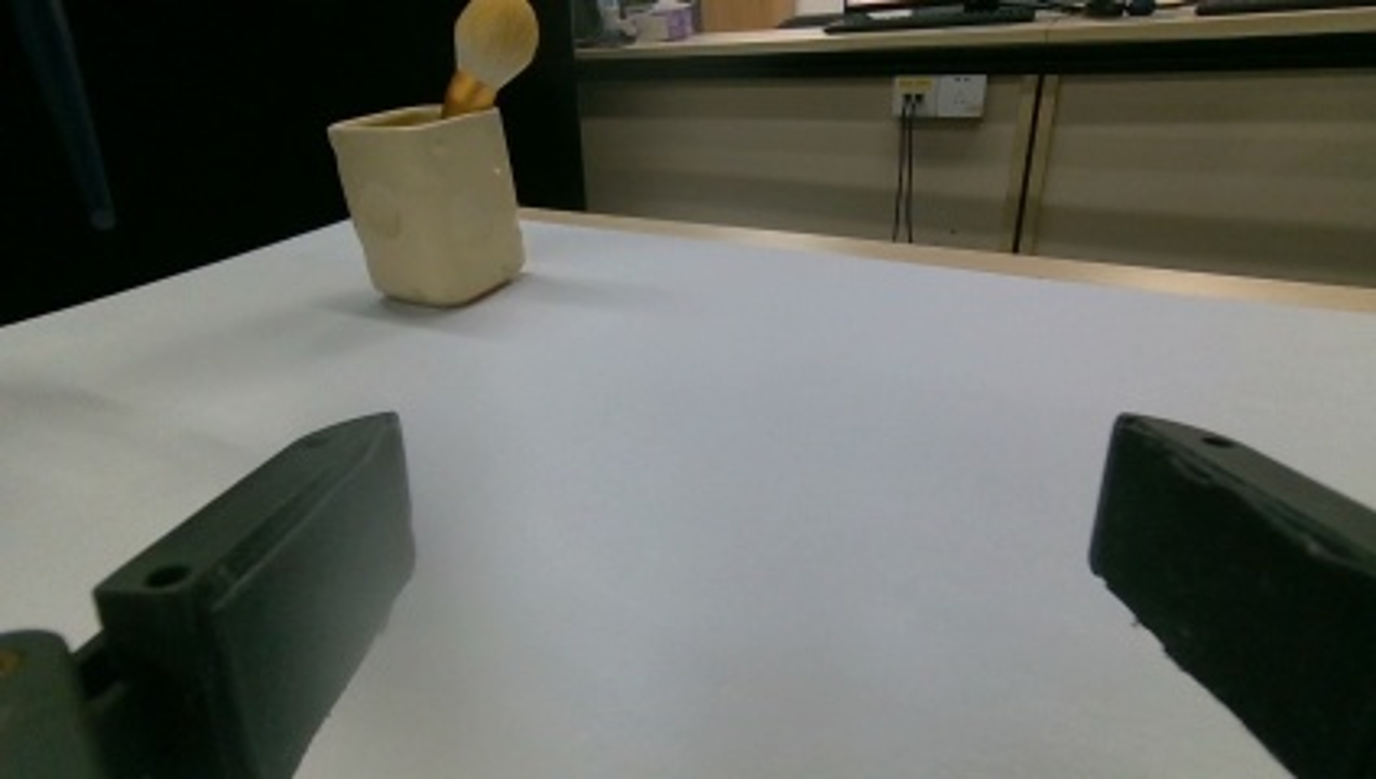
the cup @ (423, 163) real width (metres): 0.097
